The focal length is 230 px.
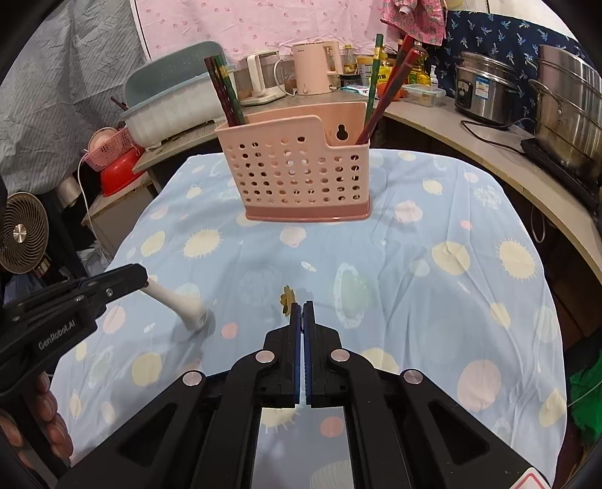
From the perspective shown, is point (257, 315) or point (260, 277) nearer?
point (257, 315)

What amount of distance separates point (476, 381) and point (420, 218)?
0.727 feet

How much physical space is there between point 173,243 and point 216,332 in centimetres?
19.1

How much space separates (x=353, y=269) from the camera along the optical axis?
10.08 inches

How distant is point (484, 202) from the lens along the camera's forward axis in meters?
0.281

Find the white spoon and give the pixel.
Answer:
[177,301]

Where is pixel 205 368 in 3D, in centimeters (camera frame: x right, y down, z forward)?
(-9.8, 11.6, 20.1)

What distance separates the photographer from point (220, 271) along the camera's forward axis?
11.29 inches

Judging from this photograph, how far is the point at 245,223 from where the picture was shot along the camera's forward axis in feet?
1.135

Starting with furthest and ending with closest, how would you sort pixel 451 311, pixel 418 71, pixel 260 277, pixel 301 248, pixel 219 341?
pixel 418 71 > pixel 301 248 > pixel 260 277 > pixel 219 341 > pixel 451 311

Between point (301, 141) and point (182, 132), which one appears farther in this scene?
point (182, 132)

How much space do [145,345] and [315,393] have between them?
0.855 feet

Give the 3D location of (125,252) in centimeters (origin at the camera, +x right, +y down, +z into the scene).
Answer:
(-33.4, -0.2, 34.9)

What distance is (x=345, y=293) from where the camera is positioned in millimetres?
239

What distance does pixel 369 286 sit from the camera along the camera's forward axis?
0.238m

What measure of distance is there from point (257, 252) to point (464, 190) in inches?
13.41

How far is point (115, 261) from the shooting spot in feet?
1.115

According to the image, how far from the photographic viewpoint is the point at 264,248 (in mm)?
301
